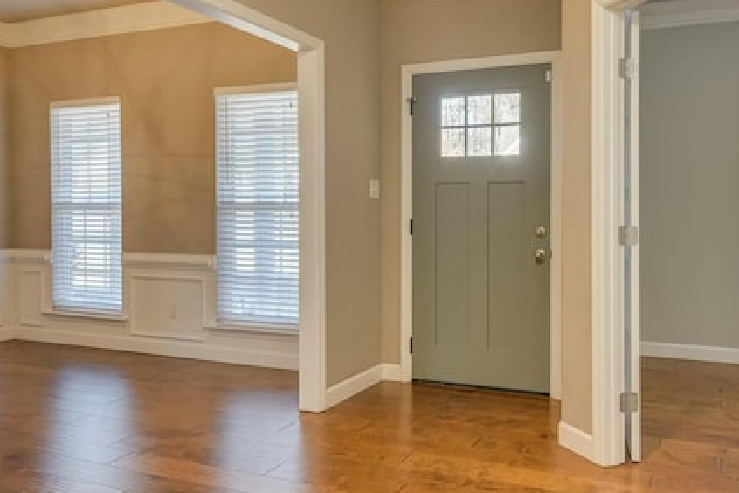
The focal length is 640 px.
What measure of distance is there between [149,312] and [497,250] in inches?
120

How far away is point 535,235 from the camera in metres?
4.00

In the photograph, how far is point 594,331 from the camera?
2963mm

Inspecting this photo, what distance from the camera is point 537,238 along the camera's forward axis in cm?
400

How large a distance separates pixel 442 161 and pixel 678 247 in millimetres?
2112

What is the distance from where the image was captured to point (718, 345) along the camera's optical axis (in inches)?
188

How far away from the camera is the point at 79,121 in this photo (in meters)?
5.86

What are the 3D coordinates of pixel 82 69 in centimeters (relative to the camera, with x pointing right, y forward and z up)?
(-249, 576, 156)

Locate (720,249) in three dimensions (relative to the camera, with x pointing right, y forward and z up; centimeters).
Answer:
(271, 470, -2)

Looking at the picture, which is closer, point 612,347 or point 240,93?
point 612,347

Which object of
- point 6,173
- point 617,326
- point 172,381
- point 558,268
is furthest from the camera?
point 6,173

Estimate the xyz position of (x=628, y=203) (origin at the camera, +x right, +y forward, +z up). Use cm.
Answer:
(123, 292, 20)

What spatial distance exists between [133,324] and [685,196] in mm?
4654

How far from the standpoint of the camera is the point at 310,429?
11.8ft

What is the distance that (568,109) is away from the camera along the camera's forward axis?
3078mm

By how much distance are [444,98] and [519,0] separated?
0.79 m

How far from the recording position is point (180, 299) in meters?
5.37

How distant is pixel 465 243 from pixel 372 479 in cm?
181

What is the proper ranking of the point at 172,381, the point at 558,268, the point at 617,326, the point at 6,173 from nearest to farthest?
the point at 617,326
the point at 558,268
the point at 172,381
the point at 6,173

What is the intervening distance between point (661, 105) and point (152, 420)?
4.26 meters

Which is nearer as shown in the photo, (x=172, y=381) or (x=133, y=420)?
(x=133, y=420)

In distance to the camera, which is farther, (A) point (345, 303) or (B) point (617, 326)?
(A) point (345, 303)

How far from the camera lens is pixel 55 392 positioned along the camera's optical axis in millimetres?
4516
